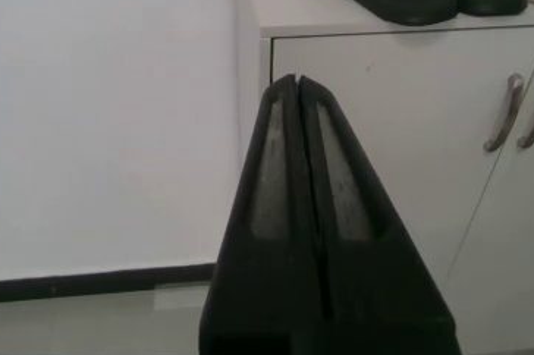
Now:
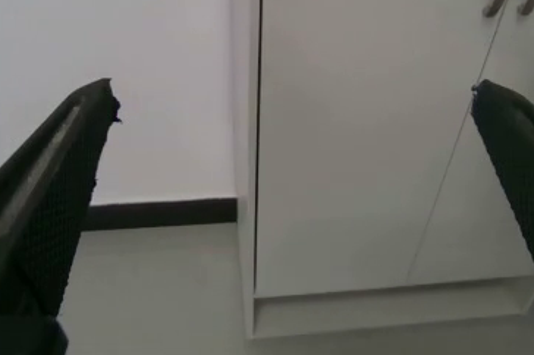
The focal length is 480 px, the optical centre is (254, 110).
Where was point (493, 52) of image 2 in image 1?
[494, 178]
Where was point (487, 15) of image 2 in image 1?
[489, 150]
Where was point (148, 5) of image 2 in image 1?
[156, 97]
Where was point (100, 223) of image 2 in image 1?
[109, 289]
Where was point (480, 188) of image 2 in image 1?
[481, 282]
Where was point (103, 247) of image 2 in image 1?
[112, 312]
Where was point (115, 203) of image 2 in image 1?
[123, 269]
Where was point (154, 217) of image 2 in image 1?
[162, 282]
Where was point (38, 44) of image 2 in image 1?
[48, 135]
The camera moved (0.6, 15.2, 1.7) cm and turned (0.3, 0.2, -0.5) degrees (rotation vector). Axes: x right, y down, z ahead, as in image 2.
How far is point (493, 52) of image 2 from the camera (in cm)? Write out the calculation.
Match in image 1: (494, 178)
Lens distortion: small
With the camera's turn undone = (494, 178) rotated by (-0.3, -0.2, 0.5) degrees = (491, 183)
Shift in y = 183 - 52 = 131 px
Pixels from centre = 183 - 110 = 73 px
Depth = (focal length * move down - pixels from centre * move ahead) / shift = (480 * 15.2 - 73 * 1.7) / 131 = (7296 - 124.1) / 131 = 7171.9 / 131 = 54.7 cm
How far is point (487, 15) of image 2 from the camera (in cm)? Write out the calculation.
Match in image 1: (489, 150)
Lens distortion: small
With the camera's turn undone = (489, 150) rotated by (-0.3, -0.2, 0.5) degrees = (487, 155)
Shift in y = 155 - 15 = 140 px
Pixels from centre = 155 - 110 = 45 px
Depth = (focal length * move down - pixels from centre * move ahead) / shift = (480 * 15.2 - 45 * 1.7) / 140 = (7296 - 76.5) / 140 = 7219.5 / 140 = 51.6 cm
